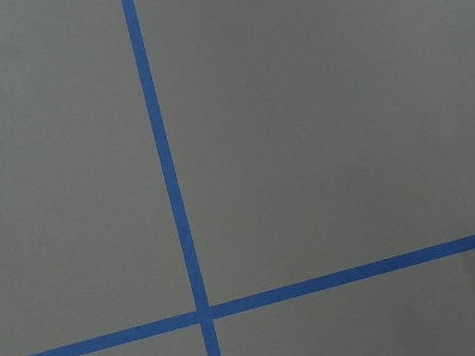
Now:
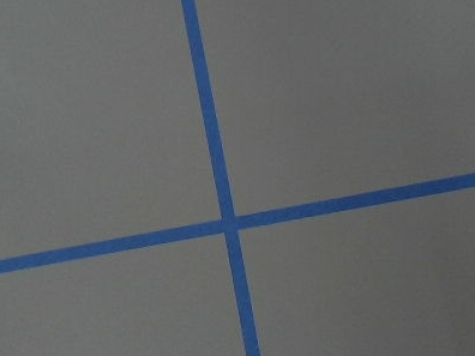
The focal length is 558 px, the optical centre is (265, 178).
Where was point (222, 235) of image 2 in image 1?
[198, 326]
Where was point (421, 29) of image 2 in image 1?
[367, 118]
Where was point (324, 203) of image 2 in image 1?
[291, 287]
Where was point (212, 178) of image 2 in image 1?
[186, 270]
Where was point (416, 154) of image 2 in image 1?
[373, 234]
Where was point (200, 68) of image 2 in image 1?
[168, 169]
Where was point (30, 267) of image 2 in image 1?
out of view
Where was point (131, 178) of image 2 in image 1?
[109, 276]
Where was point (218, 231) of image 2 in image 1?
[195, 322]
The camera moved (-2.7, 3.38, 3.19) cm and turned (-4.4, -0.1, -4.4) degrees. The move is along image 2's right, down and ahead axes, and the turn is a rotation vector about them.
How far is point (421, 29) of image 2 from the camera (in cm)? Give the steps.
Same point in image 1: (367, 118)
Lens distortion: small
Corrected for the turn = (367, 118) rotated by (4.4, 0.1, 4.4) degrees = (375, 82)
Disparity in y = 82 - 29 = 53 px
Pixels from centre = 82 - 178 = -96 px
Depth = (focal length × move down - pixels from centre × move ahead) / disparity = (558 × 3.38 - (-96) × 3.19) / 53 = (1886.04 - (-306.24)) / 53 = 2192.28 / 53 = 41.4 cm
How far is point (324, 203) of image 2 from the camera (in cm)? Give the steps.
Same point in image 1: (291, 287)
Lens distortion: small
Corrected for the turn = (291, 287) rotated by (4.4, 0.1, 4.4) degrees = (285, 245)
Disparity in y = 245 - 203 = 42 px
Pixels from centre = 245 - 178 = 67 px
Depth = (focal length × move down - pixels from centre × move ahead) / disparity = (558 × 3.38 - 67 × 3.19) / 42 = (1886.04 - 213.73) / 42 = 1672.31 / 42 = 39.8 cm
